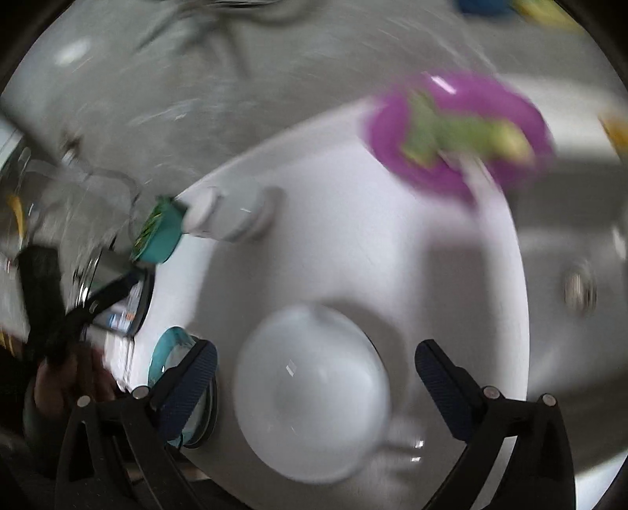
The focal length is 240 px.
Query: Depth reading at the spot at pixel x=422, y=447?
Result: 0.145 meters
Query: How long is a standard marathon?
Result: About 42 kilometres
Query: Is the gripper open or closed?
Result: The gripper is open.
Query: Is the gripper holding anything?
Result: No, the gripper isn't holding anything.
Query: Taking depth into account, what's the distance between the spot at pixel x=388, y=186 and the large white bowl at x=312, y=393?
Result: 0.270 meters
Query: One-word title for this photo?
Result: Kitchen
